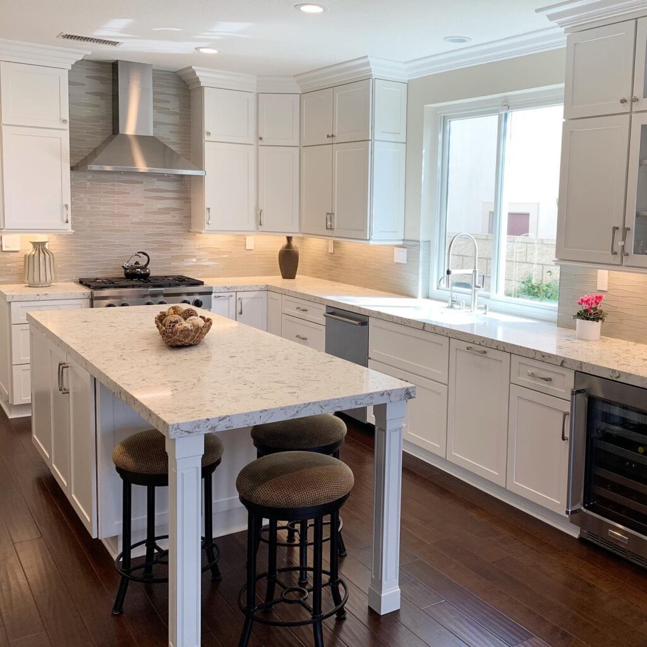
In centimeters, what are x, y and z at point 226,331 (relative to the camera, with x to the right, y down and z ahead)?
(-50, 4, 368)

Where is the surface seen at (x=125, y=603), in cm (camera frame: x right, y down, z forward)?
(-78, 110, 281)

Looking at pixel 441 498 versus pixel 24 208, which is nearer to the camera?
pixel 441 498

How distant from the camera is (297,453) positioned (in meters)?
2.67

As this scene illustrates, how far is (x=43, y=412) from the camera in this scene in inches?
154

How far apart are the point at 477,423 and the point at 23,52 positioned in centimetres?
395

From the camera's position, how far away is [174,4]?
3832 mm

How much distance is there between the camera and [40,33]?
4621mm

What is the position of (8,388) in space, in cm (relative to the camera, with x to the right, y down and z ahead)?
(-227, 47, 517)

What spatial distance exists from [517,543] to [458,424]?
2.83 feet

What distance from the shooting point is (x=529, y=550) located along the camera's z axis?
3326 mm

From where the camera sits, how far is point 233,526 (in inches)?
136

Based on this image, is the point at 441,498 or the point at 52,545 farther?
the point at 441,498

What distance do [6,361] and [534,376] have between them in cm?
371

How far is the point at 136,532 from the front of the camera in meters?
3.21

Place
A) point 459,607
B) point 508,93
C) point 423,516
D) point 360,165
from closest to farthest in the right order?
point 459,607 → point 423,516 → point 508,93 → point 360,165

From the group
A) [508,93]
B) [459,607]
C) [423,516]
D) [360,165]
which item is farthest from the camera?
[360,165]

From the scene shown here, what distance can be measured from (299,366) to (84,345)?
101 cm

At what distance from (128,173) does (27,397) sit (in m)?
1.95

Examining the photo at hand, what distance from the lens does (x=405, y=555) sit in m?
3.25

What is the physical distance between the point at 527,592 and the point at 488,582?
0.53ft

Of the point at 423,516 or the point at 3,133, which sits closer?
the point at 423,516

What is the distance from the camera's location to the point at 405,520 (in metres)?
3.62
